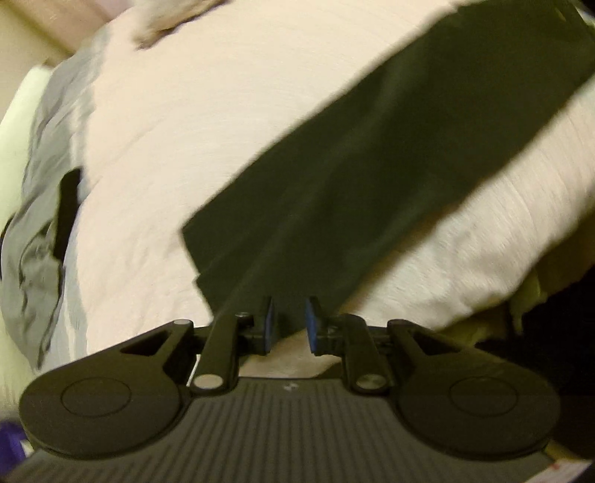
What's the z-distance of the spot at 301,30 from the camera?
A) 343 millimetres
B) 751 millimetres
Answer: A) 343 millimetres
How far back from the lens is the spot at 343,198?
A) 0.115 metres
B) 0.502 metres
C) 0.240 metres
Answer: C) 0.240 metres
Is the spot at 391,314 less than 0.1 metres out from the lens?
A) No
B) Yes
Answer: A) No
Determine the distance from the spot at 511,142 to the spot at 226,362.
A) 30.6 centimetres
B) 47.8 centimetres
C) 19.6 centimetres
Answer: A) 30.6 centimetres
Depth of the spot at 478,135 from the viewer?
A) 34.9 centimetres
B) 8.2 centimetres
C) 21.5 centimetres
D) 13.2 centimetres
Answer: C) 21.5 centimetres
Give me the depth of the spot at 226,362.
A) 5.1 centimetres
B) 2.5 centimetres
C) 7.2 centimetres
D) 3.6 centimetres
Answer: C) 7.2 centimetres
